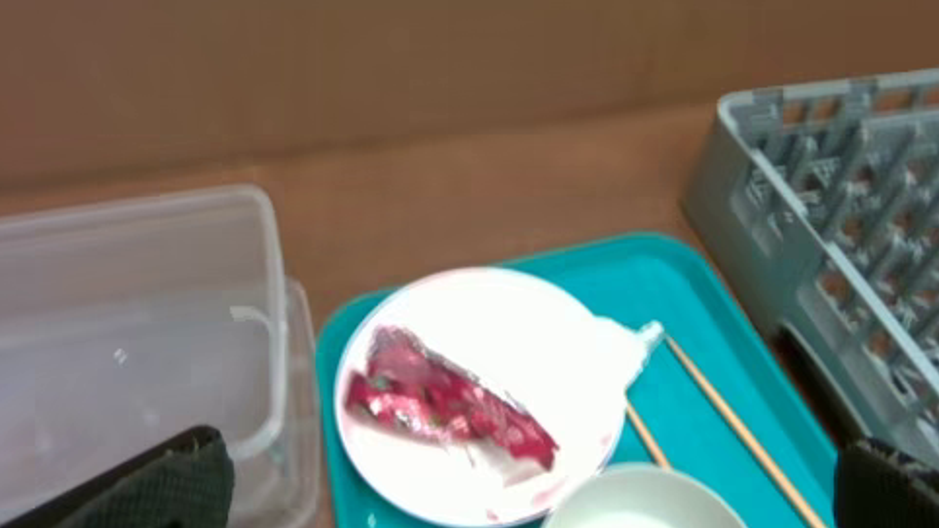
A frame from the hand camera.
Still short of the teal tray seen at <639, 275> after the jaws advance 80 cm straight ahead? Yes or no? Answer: No.
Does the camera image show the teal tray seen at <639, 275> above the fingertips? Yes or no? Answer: Yes.
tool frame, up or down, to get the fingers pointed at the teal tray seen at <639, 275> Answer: Down.
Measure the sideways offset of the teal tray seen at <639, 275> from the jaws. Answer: Right by 8.2 cm.
